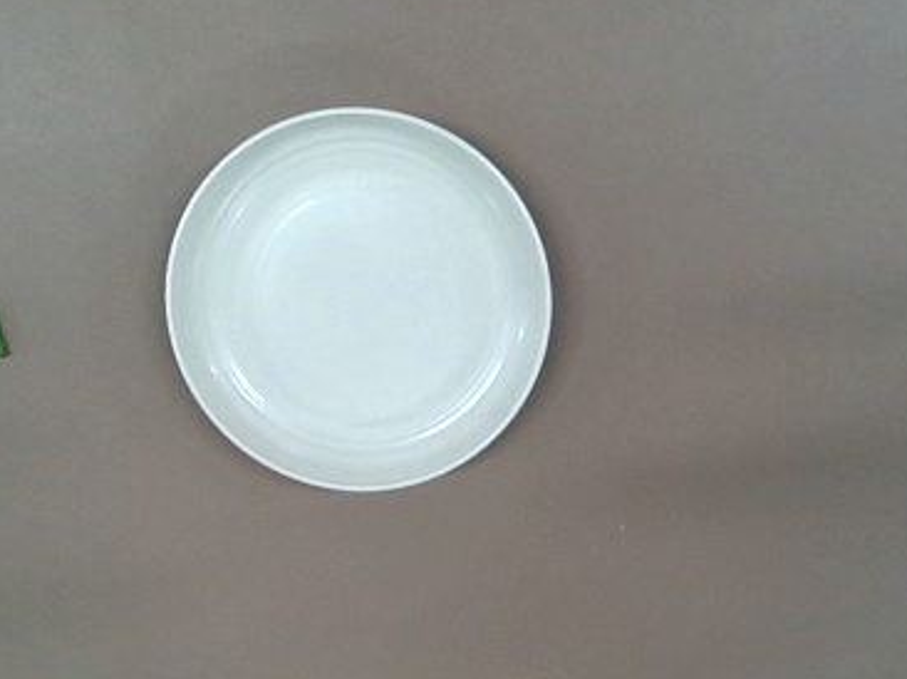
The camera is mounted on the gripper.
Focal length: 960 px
### Would you mind estimating how wide the beige plate is? [inches] Just the number.
7.9

